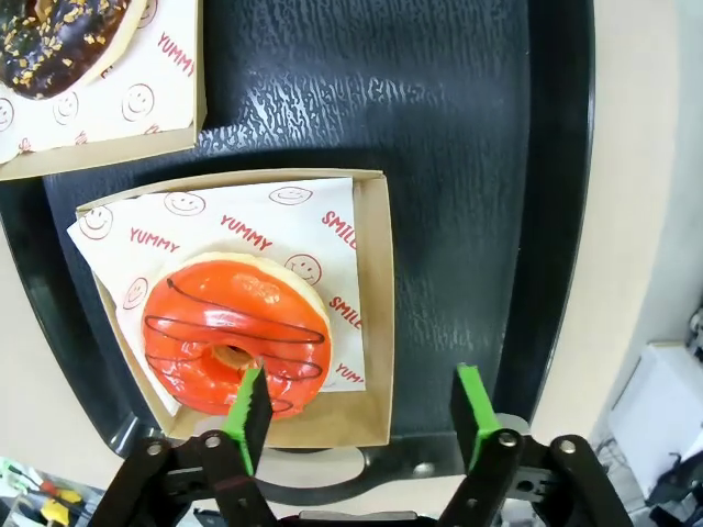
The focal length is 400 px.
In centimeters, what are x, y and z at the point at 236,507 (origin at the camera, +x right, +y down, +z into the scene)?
(-2.6, 5.3, 7.6)

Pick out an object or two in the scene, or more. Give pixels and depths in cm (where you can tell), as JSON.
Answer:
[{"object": "glossy red-iced ring donut", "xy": [237, 335]}, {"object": "pebbled black plastic tray", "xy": [439, 166], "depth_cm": 16.9}]

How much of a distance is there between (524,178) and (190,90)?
153mm

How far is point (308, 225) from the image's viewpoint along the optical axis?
17.0 centimetres

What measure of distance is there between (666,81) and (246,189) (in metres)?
0.222

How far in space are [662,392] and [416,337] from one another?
1.575 m

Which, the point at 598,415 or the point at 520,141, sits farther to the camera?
the point at 598,415

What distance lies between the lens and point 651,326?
1.282m

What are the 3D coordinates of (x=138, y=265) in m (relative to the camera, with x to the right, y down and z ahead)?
(-0.103, -0.003, 0.173)

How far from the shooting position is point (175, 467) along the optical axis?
0.096m

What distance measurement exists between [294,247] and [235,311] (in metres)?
0.038

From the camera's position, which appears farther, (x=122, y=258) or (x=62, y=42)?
(x=122, y=258)

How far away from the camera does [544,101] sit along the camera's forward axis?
149 mm

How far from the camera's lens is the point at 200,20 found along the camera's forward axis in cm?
13.0

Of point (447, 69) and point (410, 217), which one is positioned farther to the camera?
point (410, 217)

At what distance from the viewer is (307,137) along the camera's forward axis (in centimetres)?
16.3

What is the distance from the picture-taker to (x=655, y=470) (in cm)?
108.4

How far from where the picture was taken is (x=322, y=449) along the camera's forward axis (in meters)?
0.251
